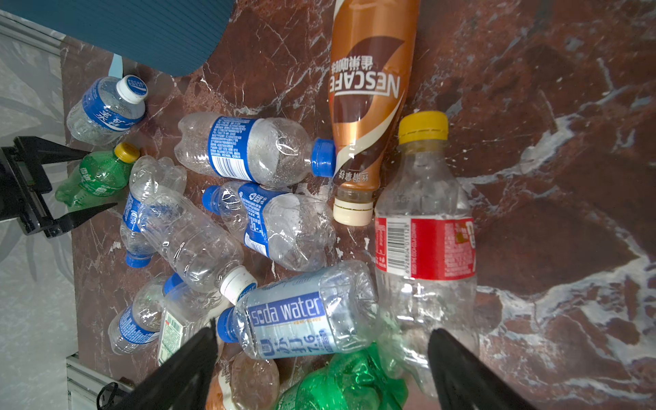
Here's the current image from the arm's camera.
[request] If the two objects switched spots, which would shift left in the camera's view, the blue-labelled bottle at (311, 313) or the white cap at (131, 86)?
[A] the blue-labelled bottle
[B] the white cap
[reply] [A] the blue-labelled bottle
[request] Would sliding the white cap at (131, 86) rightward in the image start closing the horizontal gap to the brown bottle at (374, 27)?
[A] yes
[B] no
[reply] [A] yes
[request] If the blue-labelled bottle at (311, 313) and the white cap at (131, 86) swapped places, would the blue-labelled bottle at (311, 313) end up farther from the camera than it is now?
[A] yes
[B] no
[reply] [A] yes
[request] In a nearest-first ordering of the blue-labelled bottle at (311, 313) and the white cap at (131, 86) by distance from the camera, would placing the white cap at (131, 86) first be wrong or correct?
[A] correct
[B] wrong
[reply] [B] wrong
